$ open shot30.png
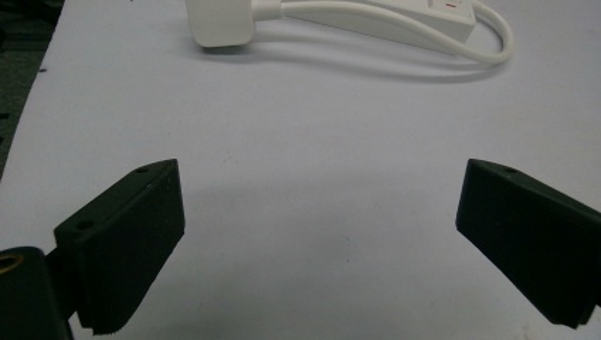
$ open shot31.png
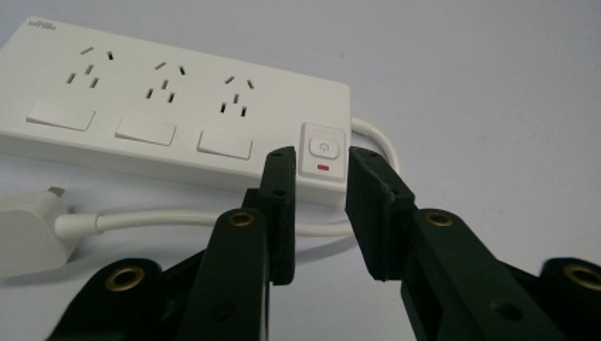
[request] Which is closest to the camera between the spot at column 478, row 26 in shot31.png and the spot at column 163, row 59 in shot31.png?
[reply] the spot at column 163, row 59 in shot31.png
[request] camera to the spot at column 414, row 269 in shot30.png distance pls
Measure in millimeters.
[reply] 128 mm
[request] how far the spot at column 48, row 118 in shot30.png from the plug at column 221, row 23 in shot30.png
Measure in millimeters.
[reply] 101 mm
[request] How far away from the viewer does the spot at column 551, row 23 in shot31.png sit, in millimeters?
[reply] 385 mm
